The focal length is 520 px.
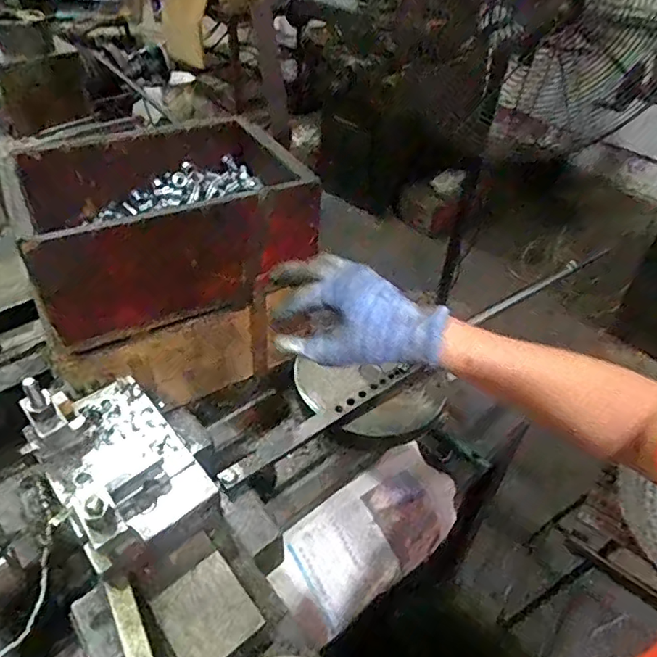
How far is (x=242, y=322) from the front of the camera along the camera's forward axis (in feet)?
2.497

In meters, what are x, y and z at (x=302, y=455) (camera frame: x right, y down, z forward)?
(-0.031, 0.147, 0.611)

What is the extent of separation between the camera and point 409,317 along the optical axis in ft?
1.402

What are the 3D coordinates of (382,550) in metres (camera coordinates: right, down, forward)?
(0.065, 0.266, 0.636)

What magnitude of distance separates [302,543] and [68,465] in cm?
27.4

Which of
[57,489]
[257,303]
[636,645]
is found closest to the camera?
[57,489]

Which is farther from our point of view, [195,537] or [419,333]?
[195,537]

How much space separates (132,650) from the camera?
0.402 metres

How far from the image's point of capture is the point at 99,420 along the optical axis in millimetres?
527

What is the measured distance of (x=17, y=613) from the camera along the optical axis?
0.492 metres

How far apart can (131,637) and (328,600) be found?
247mm

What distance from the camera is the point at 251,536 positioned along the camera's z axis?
50.3 cm

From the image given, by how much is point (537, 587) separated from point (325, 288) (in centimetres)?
128.2

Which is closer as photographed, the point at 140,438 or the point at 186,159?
the point at 140,438

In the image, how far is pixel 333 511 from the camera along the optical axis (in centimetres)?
63.8

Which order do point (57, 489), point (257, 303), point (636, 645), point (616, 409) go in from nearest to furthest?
point (616, 409)
point (57, 489)
point (257, 303)
point (636, 645)

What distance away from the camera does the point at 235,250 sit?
2.188ft

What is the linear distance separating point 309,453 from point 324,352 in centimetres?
23.0

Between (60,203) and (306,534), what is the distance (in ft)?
1.938

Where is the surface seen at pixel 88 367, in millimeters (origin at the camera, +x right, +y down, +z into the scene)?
(-296, 48, 643)

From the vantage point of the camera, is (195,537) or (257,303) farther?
(257,303)

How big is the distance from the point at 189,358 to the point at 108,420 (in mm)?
231

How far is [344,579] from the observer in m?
0.607
